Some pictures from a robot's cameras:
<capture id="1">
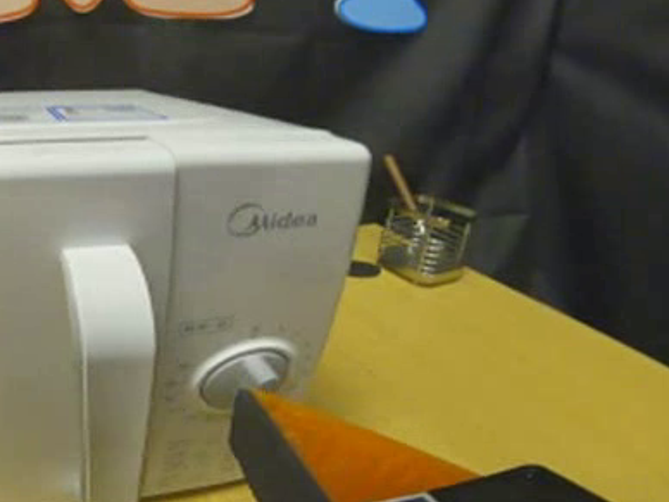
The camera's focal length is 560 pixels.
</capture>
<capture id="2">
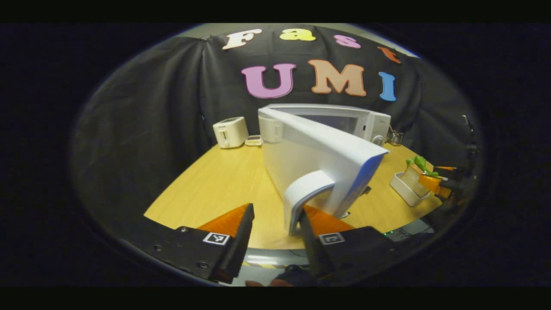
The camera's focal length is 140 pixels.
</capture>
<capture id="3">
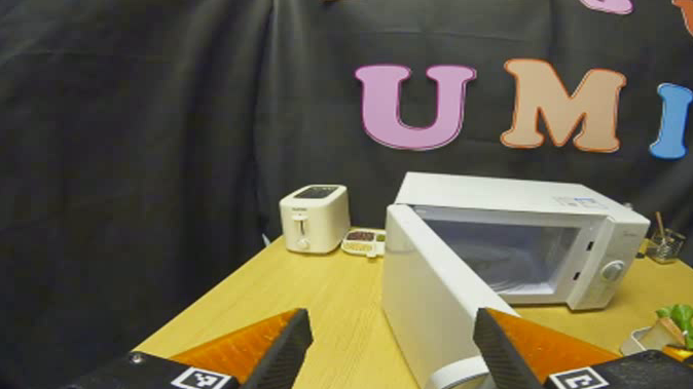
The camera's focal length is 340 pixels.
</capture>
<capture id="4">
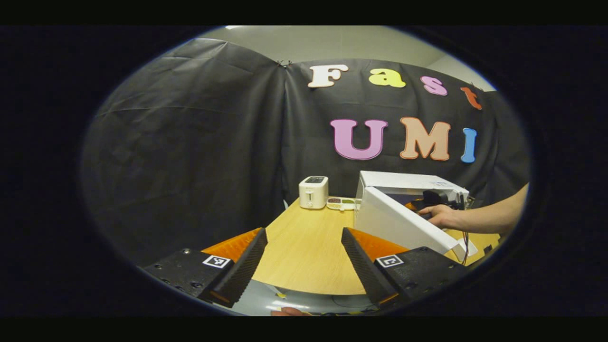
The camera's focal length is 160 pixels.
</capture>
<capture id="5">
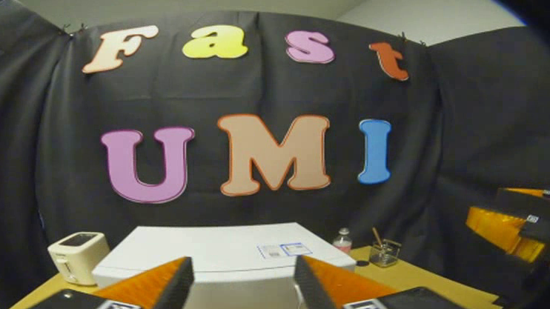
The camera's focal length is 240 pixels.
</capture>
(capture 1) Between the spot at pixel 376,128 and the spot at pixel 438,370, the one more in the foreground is the spot at pixel 438,370.
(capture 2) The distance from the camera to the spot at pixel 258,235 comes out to 0.24 m.
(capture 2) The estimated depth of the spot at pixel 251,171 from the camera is 0.47 m.
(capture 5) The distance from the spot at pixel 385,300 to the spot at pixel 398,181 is 0.71 m.
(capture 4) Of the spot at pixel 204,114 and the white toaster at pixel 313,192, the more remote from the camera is the white toaster at pixel 313,192.
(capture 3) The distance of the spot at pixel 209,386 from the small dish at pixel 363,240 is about 0.80 m.
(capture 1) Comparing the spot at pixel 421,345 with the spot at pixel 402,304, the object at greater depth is the spot at pixel 402,304.
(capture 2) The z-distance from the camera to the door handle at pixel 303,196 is 0.11 m.
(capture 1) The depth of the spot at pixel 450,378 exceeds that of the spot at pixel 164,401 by 0.25 m.
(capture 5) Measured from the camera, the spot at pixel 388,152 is 0.72 m away.
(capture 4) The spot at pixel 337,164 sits 0.88 m from the camera.
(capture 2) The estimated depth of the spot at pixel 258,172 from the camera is 0.46 m.
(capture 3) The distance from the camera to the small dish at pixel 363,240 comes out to 0.86 m.
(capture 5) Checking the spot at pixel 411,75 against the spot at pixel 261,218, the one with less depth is the spot at pixel 261,218.
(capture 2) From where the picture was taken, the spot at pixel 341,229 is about 0.08 m away.
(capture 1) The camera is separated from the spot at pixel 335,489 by 0.10 m.
